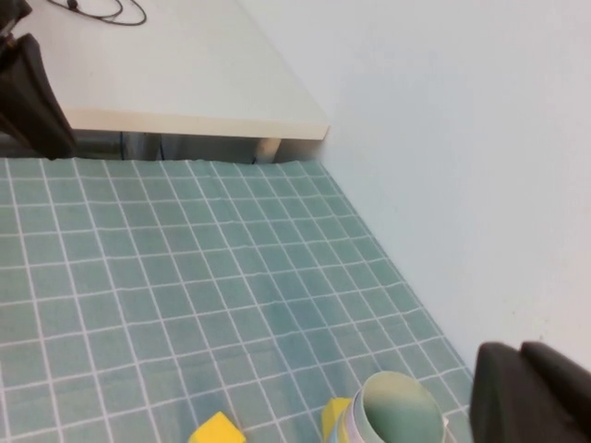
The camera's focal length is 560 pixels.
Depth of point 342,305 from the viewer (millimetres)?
706 millimetres or so.
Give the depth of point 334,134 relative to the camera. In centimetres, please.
I'd estimate 89.9 centimetres.
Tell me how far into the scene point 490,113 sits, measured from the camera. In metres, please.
Looks like 0.644 metres.
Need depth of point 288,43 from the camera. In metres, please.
I'd estimate 0.999 metres.
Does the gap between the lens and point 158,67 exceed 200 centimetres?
no
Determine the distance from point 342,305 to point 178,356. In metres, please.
Best guess: 0.228 metres.
